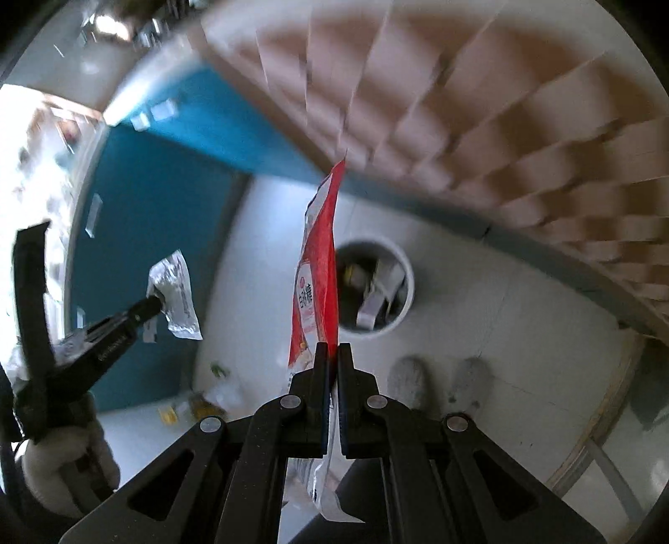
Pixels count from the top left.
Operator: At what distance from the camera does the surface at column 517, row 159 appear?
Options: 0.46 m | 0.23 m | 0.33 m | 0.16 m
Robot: 0.16 m
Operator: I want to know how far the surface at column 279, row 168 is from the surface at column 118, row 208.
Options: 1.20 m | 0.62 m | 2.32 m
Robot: 0.62 m
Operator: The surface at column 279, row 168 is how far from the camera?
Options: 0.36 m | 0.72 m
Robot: 0.72 m
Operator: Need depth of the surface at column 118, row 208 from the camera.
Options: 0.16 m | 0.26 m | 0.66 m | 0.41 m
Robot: 0.66 m
